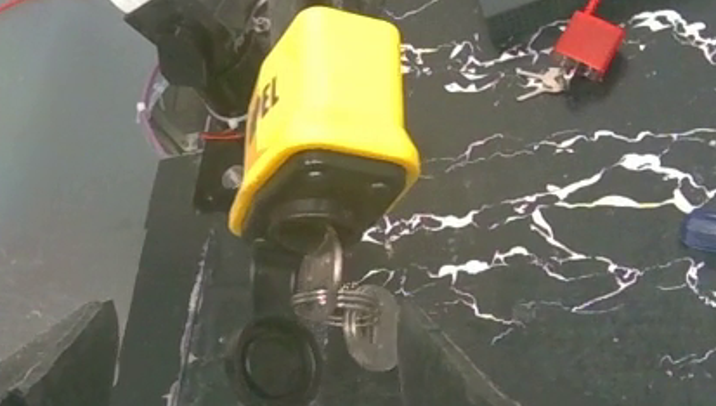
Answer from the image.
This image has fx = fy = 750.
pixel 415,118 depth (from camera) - 527 millimetres
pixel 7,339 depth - 553 millimetres
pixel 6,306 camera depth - 573 millimetres
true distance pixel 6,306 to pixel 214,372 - 213 millimetres
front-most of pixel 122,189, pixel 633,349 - pixel 633,349
